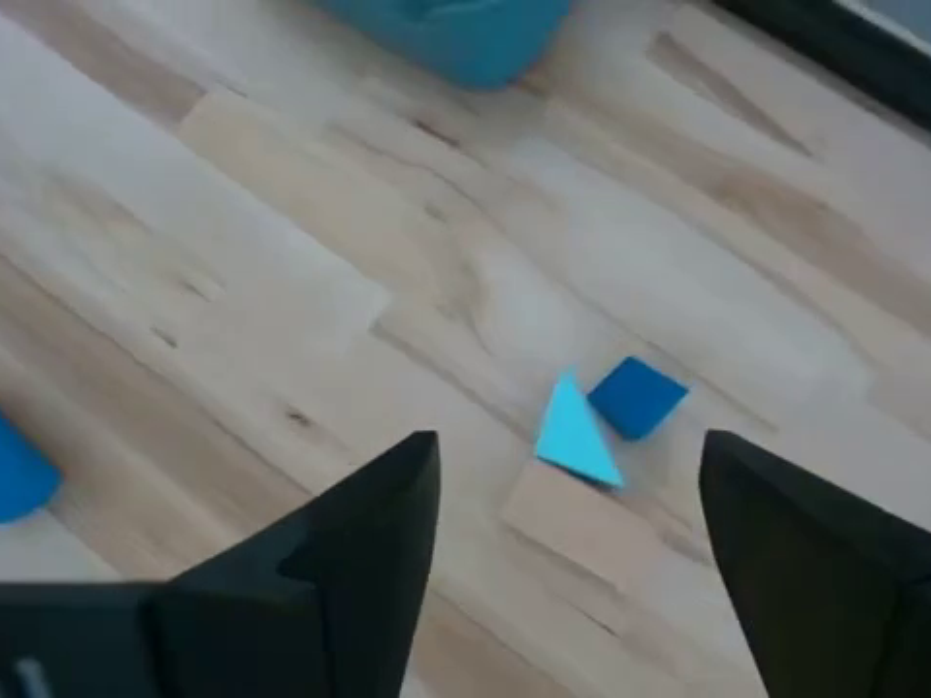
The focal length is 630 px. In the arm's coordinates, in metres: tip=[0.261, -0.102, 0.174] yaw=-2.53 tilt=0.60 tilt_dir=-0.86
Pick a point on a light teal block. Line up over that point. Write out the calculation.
Light teal block: at (573, 446)
Where the gripper would land: (568, 484)
Offset right in the picture ~ 0.002 m
Offset up in the picture ~ 0.015 m
Picture right, in the arm's axes = (cos(yaw), sin(yaw)) = (cos(-2.53), sin(-2.53)) = (-0.819, -0.574)
Picture up, in the arm's axes = (-sin(yaw), cos(yaw)) = (0.574, -0.819)
Move = offset right * picture right + offset up * picture up = 0.002 * (-0.819, -0.574) + 0.015 * (0.574, -0.819) = (0.007, -0.013) m
Goal = tip + move = (0.261, -0.102) + (0.007, -0.013) = (0.268, -0.115) m
Length of the move = sqrt(0.007**2 + (-0.013)**2) = 0.015 m
Lined up already (within 0.02 m)? 0.015 < 0.02, so yes
